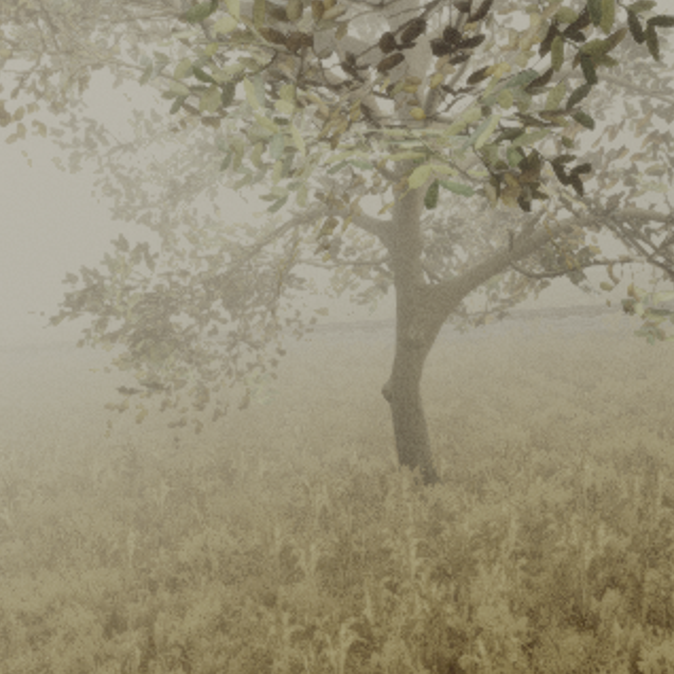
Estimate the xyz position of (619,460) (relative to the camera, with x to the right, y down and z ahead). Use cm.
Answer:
(379, 166, 873)

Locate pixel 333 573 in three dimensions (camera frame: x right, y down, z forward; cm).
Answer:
(0, 252, 730)

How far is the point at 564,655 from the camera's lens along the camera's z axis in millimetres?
4645

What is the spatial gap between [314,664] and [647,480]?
14.0ft

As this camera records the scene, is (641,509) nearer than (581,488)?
Yes

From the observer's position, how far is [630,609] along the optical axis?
17.6ft

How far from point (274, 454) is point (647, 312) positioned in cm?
640

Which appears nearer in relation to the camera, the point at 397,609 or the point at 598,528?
the point at 397,609

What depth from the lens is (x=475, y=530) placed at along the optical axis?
22.1 ft

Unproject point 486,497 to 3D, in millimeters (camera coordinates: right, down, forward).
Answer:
(1584, 1671, 6977)

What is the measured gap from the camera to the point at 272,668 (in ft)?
18.7

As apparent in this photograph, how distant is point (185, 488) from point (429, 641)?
18.7 ft

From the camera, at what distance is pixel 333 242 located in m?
11.3

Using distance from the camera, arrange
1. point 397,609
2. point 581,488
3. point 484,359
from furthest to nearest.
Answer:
point 484,359
point 581,488
point 397,609

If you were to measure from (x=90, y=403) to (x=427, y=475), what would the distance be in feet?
38.8

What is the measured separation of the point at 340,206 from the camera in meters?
5.82

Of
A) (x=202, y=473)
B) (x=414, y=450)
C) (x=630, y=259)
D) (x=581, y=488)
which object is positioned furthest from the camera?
(x=202, y=473)

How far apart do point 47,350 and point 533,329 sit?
72.6 feet

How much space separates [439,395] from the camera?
1420 cm

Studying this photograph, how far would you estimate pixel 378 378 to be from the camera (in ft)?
53.1

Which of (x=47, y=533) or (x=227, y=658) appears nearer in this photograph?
(x=227, y=658)

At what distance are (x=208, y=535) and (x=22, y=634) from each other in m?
1.89

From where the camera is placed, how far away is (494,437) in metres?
10.8
